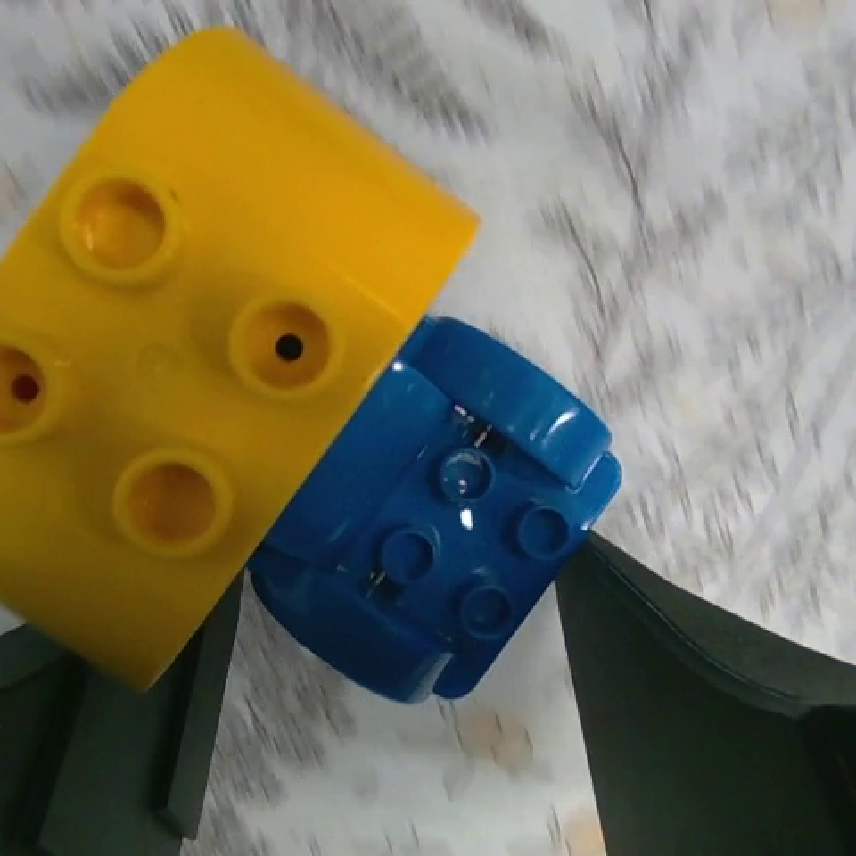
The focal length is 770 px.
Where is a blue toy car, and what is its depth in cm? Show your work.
Position in the image: (434, 518)
Edge pixels: (334, 665), (543, 372)
Apparent size = sqrt((543 - 334)^2 + (665 - 372)^2) = 360 px
Physical size ≈ 5.3 cm
Depth = focal length * physical size / apparent size = 770 * 5.3 / 360 = 11.3 cm
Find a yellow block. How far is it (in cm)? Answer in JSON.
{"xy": [166, 339], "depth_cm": 6.8}
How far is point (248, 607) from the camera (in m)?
0.15
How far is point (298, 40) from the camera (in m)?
0.13
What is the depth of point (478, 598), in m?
0.12
